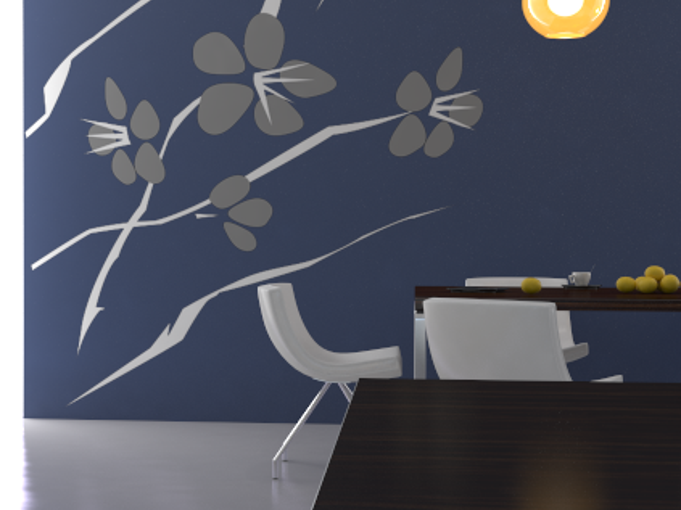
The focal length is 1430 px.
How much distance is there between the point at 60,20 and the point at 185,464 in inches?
107

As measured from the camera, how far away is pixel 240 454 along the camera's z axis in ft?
21.6

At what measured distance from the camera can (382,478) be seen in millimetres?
1078

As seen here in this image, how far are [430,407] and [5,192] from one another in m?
6.82

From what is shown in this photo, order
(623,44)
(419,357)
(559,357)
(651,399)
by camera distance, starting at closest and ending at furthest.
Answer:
1. (651,399)
2. (559,357)
3. (419,357)
4. (623,44)

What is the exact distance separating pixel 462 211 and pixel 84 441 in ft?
7.58

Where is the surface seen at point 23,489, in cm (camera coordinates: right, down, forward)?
(-126, 94, 562)

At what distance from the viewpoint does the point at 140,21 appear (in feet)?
25.1

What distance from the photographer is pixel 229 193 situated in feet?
25.1

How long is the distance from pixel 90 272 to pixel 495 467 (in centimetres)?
672

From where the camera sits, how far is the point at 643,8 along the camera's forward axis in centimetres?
752

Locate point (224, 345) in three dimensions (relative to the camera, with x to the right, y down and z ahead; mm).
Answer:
(-625, 486, 7662)

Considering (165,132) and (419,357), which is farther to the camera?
(165,132)

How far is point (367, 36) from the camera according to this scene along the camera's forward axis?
759 centimetres

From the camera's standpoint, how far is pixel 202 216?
7.66 metres

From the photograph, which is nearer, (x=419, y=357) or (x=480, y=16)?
(x=419, y=357)

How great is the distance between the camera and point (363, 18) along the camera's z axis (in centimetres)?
760

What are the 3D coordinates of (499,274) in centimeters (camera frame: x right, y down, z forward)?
(84, 10, 758)

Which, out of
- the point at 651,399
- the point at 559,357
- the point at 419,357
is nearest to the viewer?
the point at 651,399

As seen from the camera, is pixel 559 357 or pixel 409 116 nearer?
pixel 559 357

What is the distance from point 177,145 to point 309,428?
5.48 ft

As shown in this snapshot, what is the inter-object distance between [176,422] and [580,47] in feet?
9.57

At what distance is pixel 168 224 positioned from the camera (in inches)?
302
